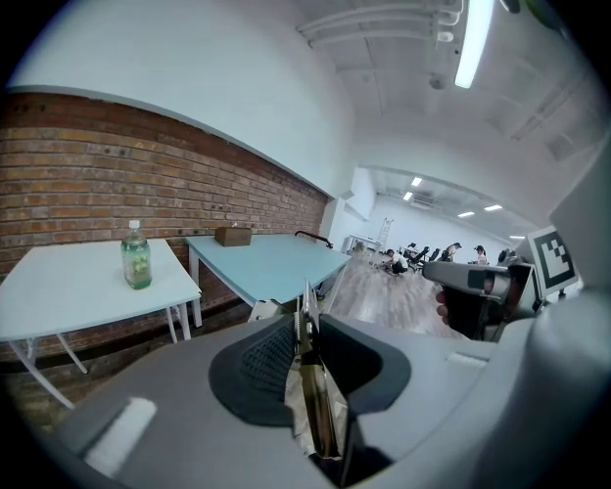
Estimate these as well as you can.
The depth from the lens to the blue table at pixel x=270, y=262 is seventy-nine centimetres.
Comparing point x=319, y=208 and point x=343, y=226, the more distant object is point x=343, y=226.
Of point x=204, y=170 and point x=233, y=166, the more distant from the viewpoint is point x=233, y=166.
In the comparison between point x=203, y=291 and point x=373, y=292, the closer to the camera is point x=203, y=291.
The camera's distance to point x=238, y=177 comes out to ninety-eight centimetres.
